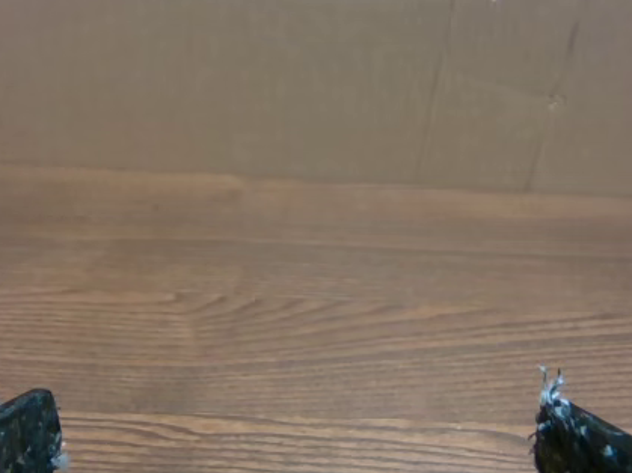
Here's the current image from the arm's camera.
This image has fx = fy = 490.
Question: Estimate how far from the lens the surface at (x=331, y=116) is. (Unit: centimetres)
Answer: The depth of the surface at (x=331, y=116) is 59.0 centimeters.

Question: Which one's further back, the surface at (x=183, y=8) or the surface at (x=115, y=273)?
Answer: As for the surface at (x=183, y=8) and the surface at (x=115, y=273), the farther away is the surface at (x=183, y=8).

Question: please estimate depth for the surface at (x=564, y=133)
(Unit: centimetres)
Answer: The scene depth at the surface at (x=564, y=133) is 60.7 centimeters.

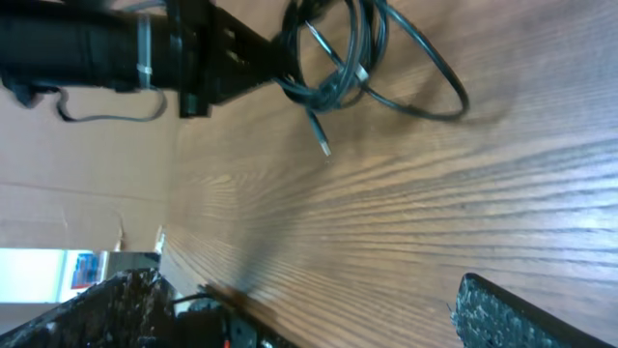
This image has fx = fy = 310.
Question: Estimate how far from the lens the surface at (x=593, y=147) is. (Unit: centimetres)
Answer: The depth of the surface at (x=593, y=147) is 17.0 centimeters.

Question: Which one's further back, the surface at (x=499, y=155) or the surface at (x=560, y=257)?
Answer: As for the surface at (x=499, y=155) and the surface at (x=560, y=257), the farther away is the surface at (x=499, y=155).

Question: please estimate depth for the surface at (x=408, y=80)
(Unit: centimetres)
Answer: The scene depth at the surface at (x=408, y=80) is 27.8 centimeters.

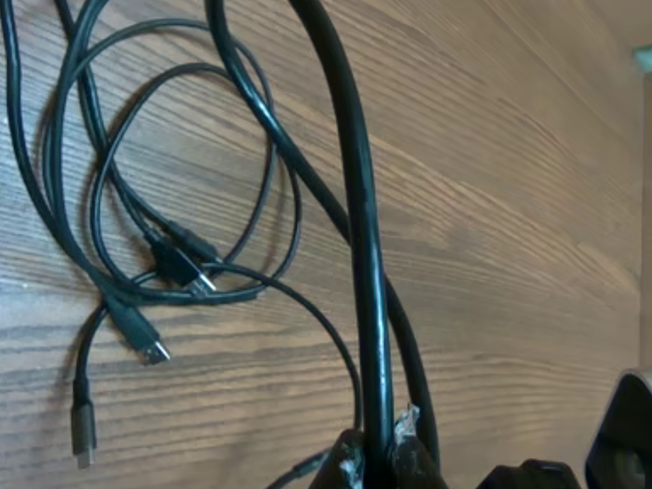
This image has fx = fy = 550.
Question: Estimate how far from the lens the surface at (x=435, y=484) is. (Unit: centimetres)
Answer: The depth of the surface at (x=435, y=484) is 6.9 centimeters.

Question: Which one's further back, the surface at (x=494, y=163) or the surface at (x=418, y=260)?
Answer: As for the surface at (x=494, y=163) and the surface at (x=418, y=260), the farther away is the surface at (x=494, y=163).

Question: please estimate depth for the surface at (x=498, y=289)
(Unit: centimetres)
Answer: The scene depth at the surface at (x=498, y=289) is 56.9 centimeters.

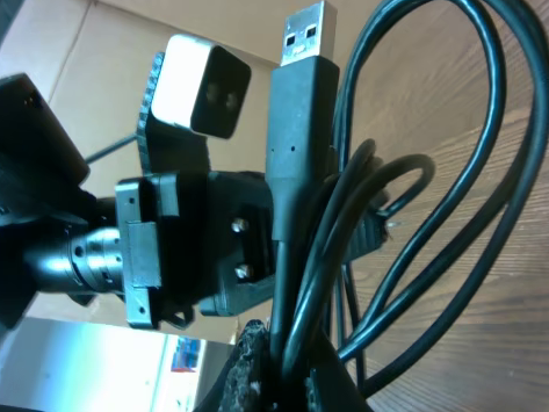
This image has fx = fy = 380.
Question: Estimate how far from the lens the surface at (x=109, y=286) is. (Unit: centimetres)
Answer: The depth of the surface at (x=109, y=286) is 19.7 centimeters.

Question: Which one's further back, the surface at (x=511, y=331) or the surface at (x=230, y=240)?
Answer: As for the surface at (x=511, y=331) and the surface at (x=230, y=240), the farther away is the surface at (x=511, y=331).

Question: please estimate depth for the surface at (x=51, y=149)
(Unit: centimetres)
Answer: The scene depth at the surface at (x=51, y=149) is 19.1 centimeters.

